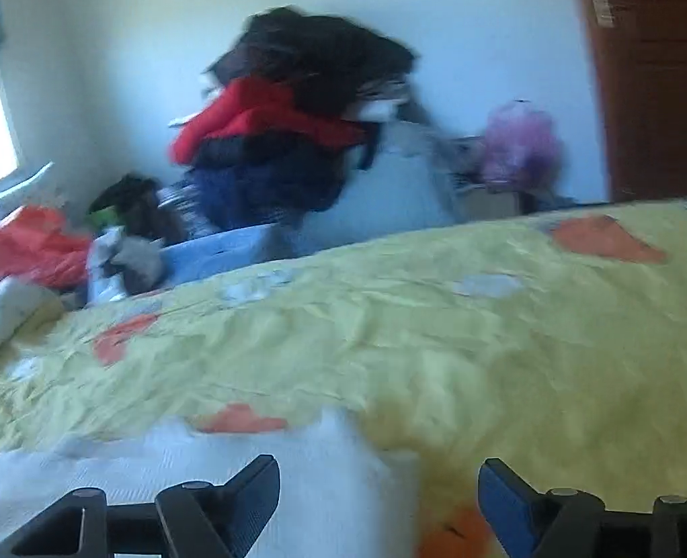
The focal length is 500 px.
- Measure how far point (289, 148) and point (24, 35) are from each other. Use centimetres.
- Roughly 204cm.
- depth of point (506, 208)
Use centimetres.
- Roughly 183cm.
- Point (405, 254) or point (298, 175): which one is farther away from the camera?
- Point (298, 175).
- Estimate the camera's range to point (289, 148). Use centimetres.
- Roughly 167cm.
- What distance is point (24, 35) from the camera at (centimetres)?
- Roughly 223cm.
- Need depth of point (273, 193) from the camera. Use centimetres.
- Roughly 163cm.
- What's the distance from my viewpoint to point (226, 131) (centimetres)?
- Roughly 166cm.
